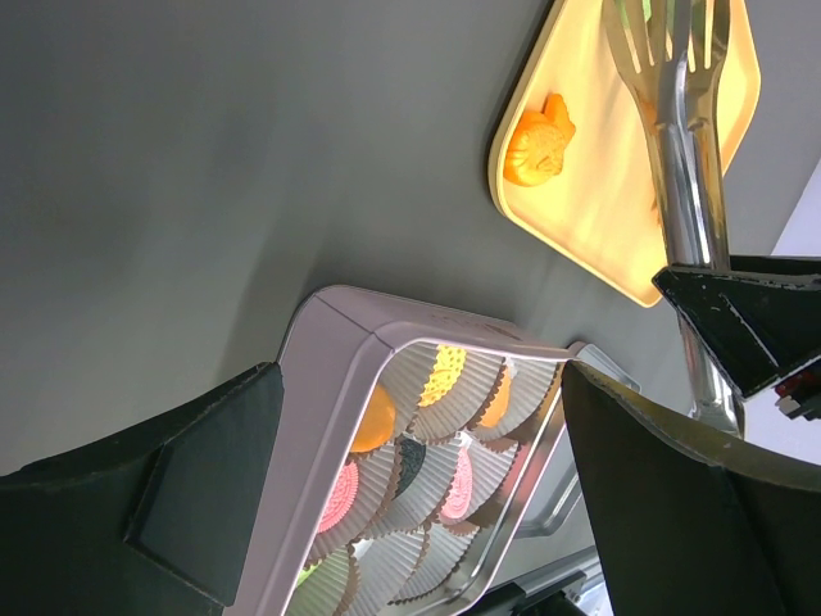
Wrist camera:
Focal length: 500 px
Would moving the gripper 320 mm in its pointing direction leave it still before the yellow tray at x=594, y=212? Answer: no
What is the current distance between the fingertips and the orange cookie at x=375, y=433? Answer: around 86 mm
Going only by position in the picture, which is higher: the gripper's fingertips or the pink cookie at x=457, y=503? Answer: the gripper's fingertips
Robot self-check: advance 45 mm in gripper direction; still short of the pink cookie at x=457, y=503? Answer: no
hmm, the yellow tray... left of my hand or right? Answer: right
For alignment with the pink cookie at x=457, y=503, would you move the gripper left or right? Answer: right
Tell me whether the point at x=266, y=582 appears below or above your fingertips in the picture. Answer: below
